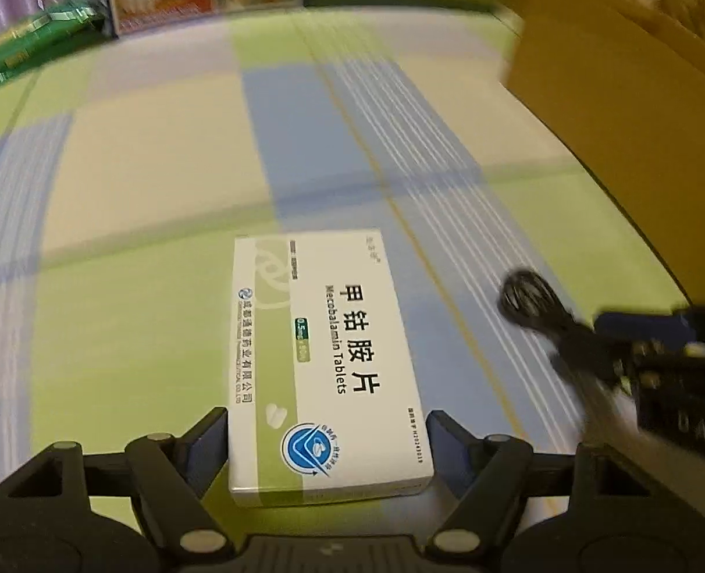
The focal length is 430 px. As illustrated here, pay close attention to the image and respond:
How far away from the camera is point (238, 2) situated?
0.397 m

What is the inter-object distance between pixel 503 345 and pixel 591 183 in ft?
0.609

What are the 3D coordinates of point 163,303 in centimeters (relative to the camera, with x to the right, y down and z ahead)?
(-9.4, 0.8, 20.1)

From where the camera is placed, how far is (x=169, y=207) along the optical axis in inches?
9.35

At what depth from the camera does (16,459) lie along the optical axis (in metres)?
0.143

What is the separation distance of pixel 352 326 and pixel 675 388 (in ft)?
0.414

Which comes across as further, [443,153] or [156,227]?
[443,153]

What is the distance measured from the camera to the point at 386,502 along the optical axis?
154 millimetres

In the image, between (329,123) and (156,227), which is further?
(329,123)

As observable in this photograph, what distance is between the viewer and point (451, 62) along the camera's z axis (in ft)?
1.266

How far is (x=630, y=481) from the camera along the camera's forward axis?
0.071 metres

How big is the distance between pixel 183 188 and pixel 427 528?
227 mm

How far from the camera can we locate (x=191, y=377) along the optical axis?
0.593ft

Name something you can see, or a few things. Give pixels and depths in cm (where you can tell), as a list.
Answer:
- bench (148, 185): 24.7 cm
- white-and-green tablet box (326, 365): 14.0 cm
- coiled black audio cable (529, 298)

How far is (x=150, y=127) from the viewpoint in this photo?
282 millimetres

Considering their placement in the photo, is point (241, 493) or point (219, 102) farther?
point (219, 102)

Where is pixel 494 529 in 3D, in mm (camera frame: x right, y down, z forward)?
(24, 40, 61)

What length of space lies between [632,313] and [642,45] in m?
0.199
